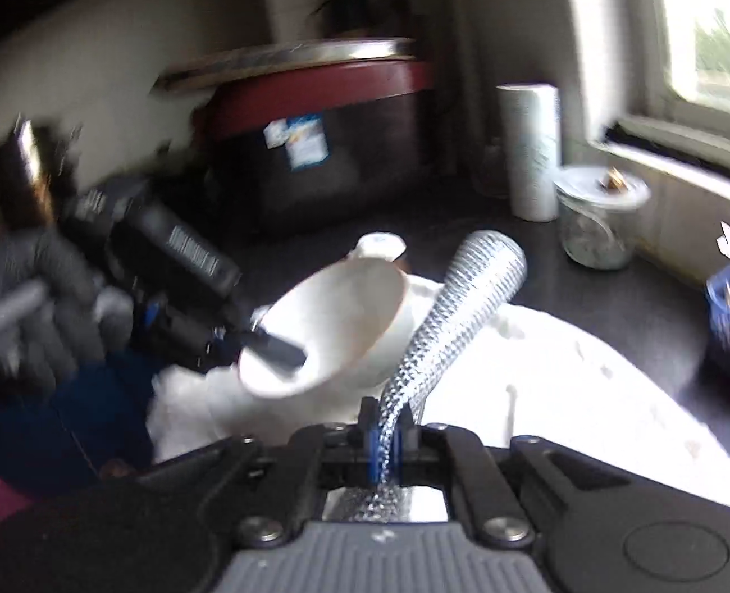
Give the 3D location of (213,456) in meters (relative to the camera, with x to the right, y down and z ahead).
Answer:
(-0.032, 0.033, 0.079)

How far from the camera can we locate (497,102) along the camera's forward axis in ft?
1.745

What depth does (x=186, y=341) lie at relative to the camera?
257 millimetres

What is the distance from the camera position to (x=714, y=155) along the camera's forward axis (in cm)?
28.9

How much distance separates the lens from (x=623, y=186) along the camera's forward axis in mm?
322

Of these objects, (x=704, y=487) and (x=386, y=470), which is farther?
(x=704, y=487)

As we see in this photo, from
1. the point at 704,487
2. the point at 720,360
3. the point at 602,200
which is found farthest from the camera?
the point at 602,200

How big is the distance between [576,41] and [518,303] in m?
0.308

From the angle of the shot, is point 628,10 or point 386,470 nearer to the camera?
point 386,470

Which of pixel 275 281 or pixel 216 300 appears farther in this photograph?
pixel 275 281

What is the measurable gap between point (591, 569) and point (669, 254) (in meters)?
0.419

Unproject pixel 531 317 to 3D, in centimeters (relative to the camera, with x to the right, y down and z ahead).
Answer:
(13.3, 1.6, 31.9)

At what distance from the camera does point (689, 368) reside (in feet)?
0.774

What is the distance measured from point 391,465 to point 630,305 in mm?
310

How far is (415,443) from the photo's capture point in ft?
0.329

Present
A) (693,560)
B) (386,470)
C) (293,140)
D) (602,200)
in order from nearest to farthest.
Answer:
(693,560) → (386,470) → (602,200) → (293,140)

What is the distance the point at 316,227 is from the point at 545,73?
1.204 ft

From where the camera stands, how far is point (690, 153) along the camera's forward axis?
0.320m

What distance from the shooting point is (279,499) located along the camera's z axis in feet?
0.208

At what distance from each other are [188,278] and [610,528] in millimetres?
229

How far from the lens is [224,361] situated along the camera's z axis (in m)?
0.268

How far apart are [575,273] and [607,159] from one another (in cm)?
15.3

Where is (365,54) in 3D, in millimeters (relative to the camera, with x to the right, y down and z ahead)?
(-3, -300, 459)
